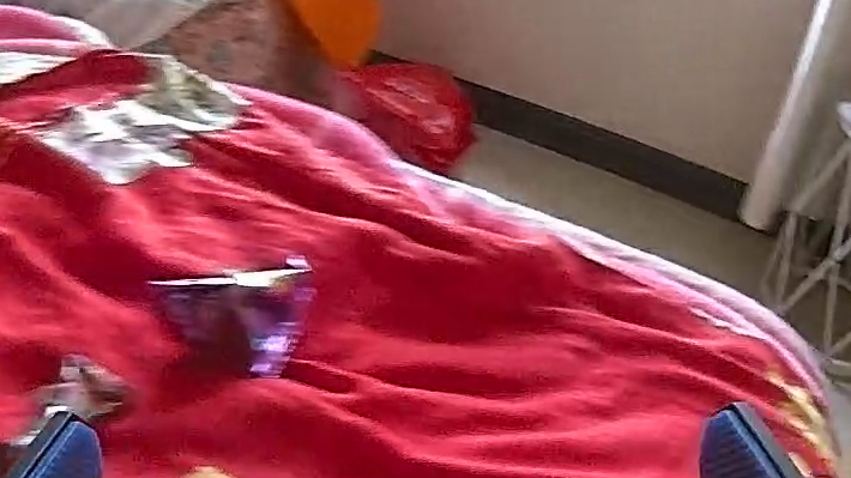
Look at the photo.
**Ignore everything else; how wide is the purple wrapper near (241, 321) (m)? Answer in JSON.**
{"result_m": 0.060}

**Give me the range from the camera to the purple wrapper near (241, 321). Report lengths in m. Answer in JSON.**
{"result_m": 0.307}

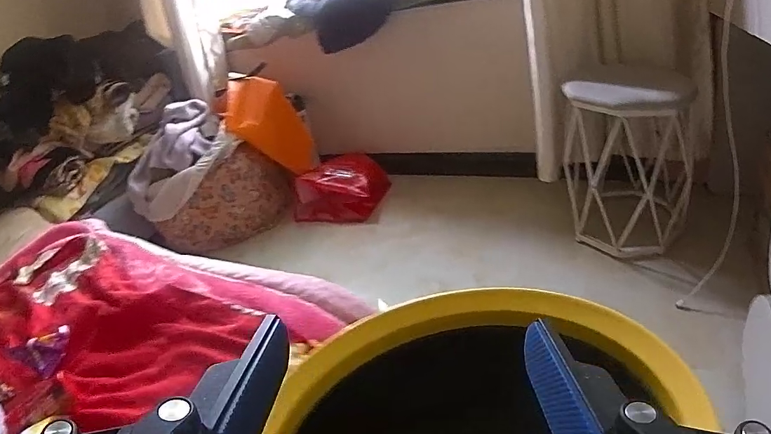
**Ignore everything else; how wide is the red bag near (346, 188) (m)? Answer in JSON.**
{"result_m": 0.356}

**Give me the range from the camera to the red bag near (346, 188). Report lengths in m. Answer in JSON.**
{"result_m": 1.514}

